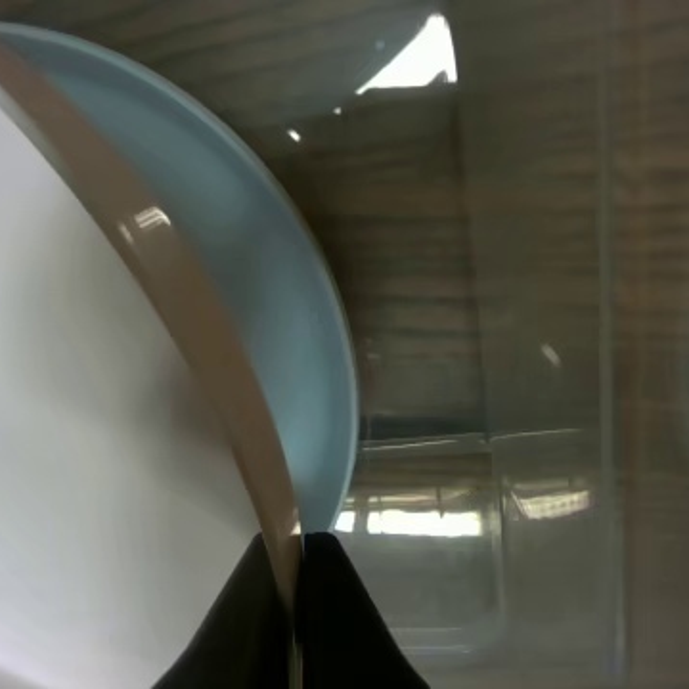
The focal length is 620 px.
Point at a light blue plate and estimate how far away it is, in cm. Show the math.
Pixel: (209, 180)
Edges: (95, 45), (354, 457)
Apparent size = sqrt((354 - 95)**2 + (457 - 45)**2) = 487 px
Actual size ~ 13.6 cm
Distance from the camera = focal length * actual size / apparent size = 620 * 13.6 / 487 = 17.3 cm
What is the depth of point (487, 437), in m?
0.18
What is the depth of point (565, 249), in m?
0.17
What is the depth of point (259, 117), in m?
0.17
